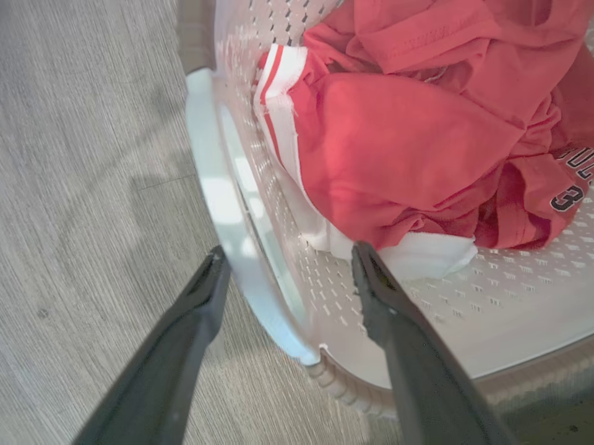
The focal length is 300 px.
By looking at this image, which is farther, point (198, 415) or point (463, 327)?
point (198, 415)

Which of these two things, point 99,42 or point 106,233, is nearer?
point 99,42

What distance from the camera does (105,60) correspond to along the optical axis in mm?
236

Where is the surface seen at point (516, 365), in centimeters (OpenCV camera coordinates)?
(10.3, 6.8, 14.0)

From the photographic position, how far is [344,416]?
35.4cm

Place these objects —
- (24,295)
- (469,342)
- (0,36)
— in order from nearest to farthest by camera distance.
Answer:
(469,342) → (0,36) → (24,295)

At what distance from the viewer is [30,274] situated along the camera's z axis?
0.904ft

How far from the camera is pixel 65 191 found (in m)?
0.260

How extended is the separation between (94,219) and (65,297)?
0.278 ft

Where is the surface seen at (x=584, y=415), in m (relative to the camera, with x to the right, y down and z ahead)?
(0.307, 0.207, 0.306)

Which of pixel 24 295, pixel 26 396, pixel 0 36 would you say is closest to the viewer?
pixel 0 36

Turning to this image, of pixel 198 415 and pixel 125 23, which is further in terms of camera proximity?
pixel 198 415

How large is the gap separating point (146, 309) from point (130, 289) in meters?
0.026

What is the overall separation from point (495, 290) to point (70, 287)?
0.349 m

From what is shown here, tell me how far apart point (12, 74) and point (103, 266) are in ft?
0.571

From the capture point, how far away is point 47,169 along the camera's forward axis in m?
0.254

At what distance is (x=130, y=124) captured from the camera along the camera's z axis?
0.251 meters

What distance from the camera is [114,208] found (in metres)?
0.268

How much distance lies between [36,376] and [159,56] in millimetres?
334

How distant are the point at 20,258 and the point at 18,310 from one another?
2.16 inches

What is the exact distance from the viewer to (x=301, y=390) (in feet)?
1.114

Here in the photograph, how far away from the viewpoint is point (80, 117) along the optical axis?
24.6 cm

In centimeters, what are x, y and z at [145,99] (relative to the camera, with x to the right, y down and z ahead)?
(-12.5, -10.2, 24.7)
